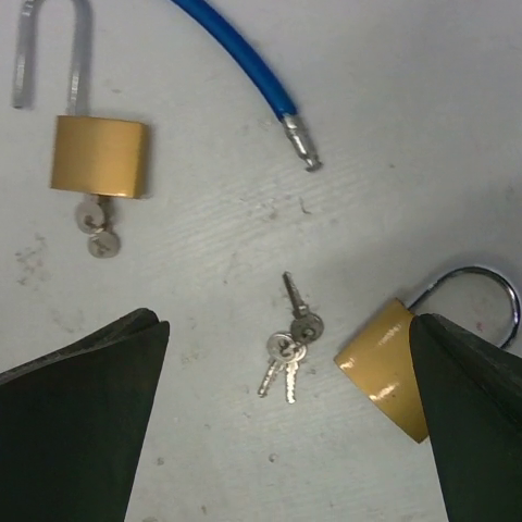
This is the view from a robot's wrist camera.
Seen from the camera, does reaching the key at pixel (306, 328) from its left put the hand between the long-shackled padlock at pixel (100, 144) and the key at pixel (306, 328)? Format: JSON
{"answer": "yes"}

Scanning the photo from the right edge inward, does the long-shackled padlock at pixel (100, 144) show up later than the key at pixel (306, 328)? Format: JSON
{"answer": "yes"}

